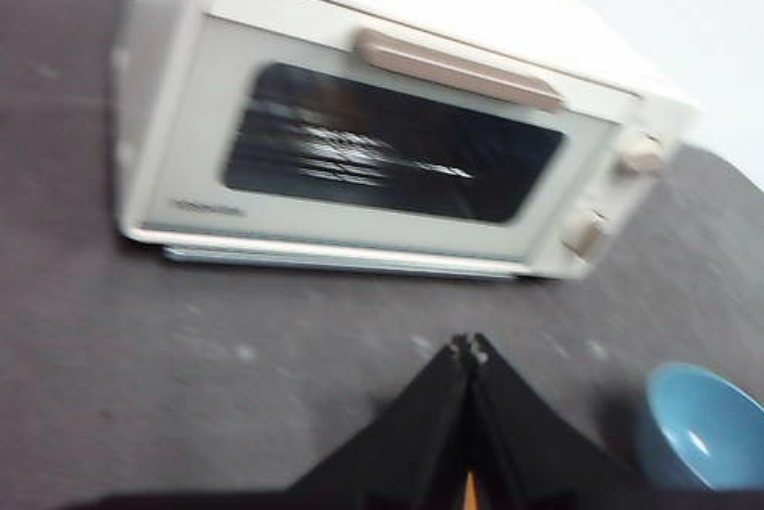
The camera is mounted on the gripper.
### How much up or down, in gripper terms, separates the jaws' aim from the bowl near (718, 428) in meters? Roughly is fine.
Viewed through the wrist-mounted camera, the bowl is displaced vertically from the gripper's boresight by 0.25 m down.

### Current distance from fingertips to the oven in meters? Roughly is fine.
The oven lies roughly 0.32 m from the fingertips.

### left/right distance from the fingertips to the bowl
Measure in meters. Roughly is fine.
The lateral move that lines the hand up with the bowl is 0.18 m to the right.

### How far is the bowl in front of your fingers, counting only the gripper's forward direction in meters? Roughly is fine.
Ignoring sideways offset, the bowl is ahead of the fingertips along the gripper's pointing direction by 0.32 m.

